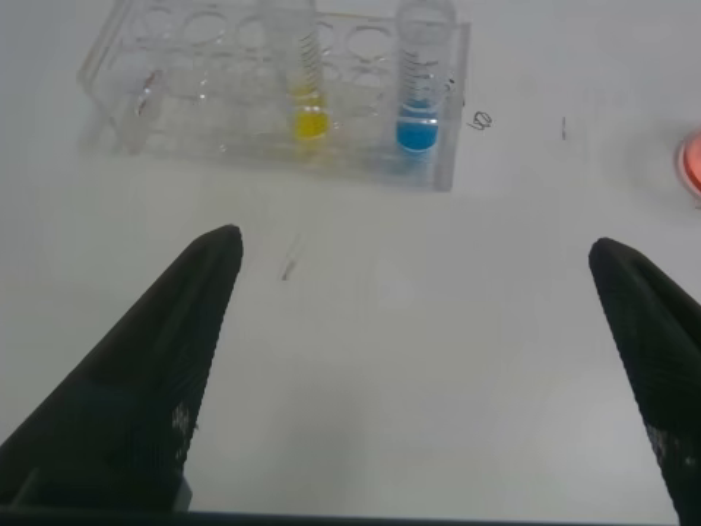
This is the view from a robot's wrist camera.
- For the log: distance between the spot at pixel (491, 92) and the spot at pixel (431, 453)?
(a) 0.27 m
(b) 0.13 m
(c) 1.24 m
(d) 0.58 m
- a
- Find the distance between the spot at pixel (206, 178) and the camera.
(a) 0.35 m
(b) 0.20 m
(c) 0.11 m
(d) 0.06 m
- a
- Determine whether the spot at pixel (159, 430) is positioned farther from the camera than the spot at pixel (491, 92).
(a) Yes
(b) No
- b
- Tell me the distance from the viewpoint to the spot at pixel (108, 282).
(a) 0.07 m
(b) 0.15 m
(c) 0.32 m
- c
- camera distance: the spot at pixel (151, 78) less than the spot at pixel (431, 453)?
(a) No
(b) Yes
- a
